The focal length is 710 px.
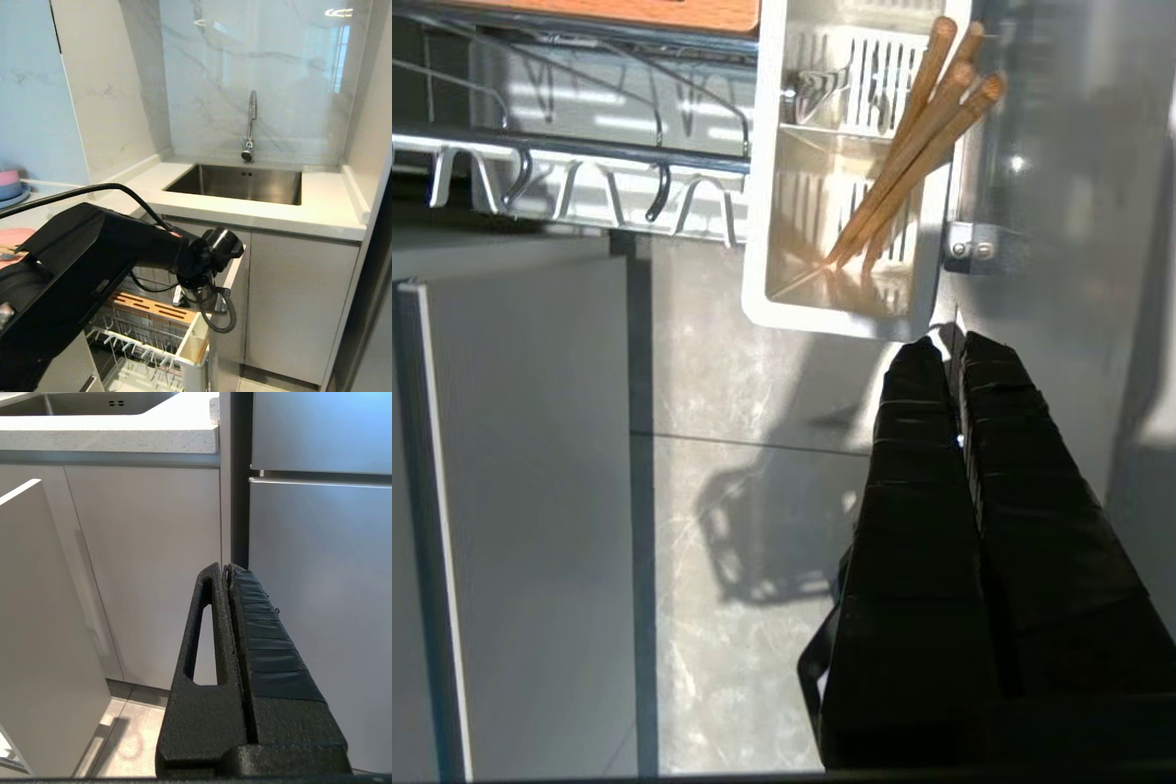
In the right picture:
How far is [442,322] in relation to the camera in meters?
0.524

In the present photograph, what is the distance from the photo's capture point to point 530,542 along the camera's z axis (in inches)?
26.29

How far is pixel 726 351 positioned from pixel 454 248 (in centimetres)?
38.7

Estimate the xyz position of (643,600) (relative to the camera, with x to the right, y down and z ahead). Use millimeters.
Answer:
(-193, 295, 1030)

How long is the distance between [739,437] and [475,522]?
0.402m

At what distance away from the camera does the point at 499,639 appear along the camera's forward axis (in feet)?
2.072

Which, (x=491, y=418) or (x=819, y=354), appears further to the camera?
(x=819, y=354)

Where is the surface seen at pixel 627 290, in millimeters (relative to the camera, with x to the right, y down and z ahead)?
(-184, -123, 893)

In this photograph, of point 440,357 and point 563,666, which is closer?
point 440,357

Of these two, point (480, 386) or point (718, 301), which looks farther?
point (718, 301)

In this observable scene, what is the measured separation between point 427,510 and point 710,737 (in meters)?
0.730

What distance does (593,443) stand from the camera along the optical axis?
773 mm

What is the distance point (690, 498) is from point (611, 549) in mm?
157

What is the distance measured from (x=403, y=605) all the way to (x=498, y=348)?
7.66 inches

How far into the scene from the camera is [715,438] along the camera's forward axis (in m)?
0.950

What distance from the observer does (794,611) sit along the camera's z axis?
100.6 cm

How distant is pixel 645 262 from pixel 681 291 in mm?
53

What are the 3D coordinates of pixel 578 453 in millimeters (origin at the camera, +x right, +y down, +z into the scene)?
(-200, 62, 743)

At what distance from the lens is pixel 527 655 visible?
679mm

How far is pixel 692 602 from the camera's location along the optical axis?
40.62 inches

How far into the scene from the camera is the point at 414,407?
1.665 ft
